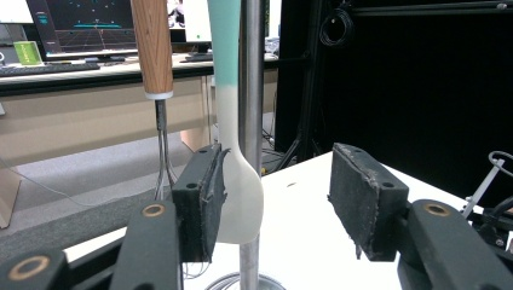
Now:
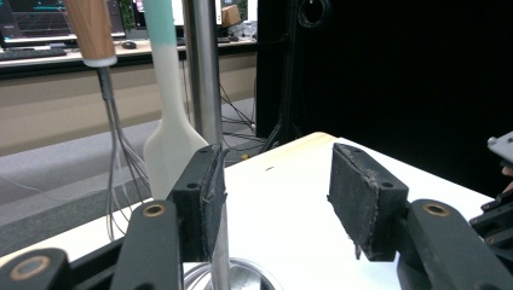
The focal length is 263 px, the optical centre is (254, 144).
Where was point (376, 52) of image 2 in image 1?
[398, 70]
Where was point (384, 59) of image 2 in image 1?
[406, 78]
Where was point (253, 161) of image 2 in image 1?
[275, 176]
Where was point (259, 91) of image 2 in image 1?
[279, 106]
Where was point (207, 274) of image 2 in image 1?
[233, 285]
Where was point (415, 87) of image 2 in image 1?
[439, 106]
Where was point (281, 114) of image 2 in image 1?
[300, 129]
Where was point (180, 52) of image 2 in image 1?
[205, 68]
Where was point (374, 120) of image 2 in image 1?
[395, 138]
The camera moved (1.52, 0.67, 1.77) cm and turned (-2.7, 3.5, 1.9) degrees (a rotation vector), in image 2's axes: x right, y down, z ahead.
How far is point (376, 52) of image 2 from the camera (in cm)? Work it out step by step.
Same point in image 1: (398, 70)
Lens distortion: small
Without the rotation = (398, 70) rotated by (2.7, -3.5, -1.9) degrees = (377, 55)
Parallax in y = 55 - 52 = 3 px, too small to triangulate
Estimated depth ≈ 114.9 cm
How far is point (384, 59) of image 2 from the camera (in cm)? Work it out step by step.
Same point in image 1: (406, 78)
Lens distortion: small
Without the rotation = (406, 78) rotated by (2.7, -3.5, -1.9) degrees = (385, 62)
Parallax in y = 62 - 59 = 3 px, too small to triangulate
Estimated depth ≈ 113.4 cm
